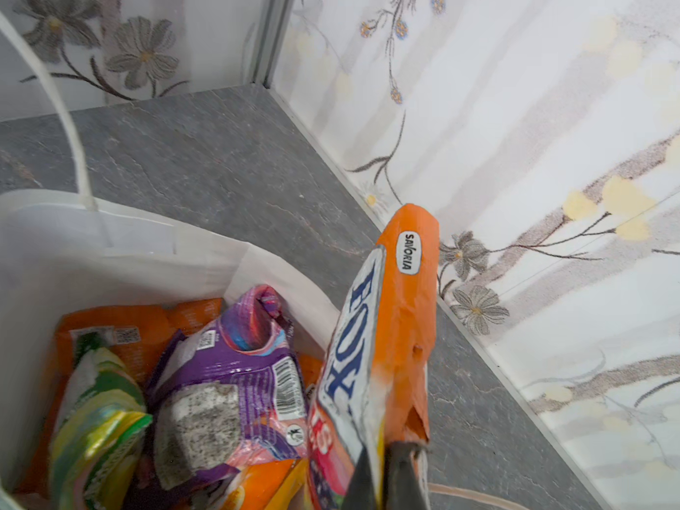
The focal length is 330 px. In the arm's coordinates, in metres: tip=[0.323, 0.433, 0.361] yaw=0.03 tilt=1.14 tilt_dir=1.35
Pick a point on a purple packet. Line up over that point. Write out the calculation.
Purple packet: at (244, 364)
Spot straight below the gripper: (379, 466)
Gap right in the image ≈ -0.029 m
Gap up in the image ≈ 0.070 m
Image right, in the arm's axes = (cos(yaw), sin(yaw)) = (cos(0.03), sin(0.03)) = (1.000, 0.030)
Image up, in the arm's axes = (-sin(yaw), cos(yaw)) = (-0.030, 1.000)
Move = gap right * image right + gap up * image up = -0.029 * (1.000, 0.030) + 0.070 * (-0.030, 1.000) = (-0.031, 0.069) m
Goal = tip + move = (0.323, 0.433) + (-0.031, 0.069) = (0.292, 0.502) m
Length of the move = sqrt((-0.031)^2 + 0.069^2) = 0.076 m
Already lined up (within 0.02 m)? 0.076 >= 0.02, so no
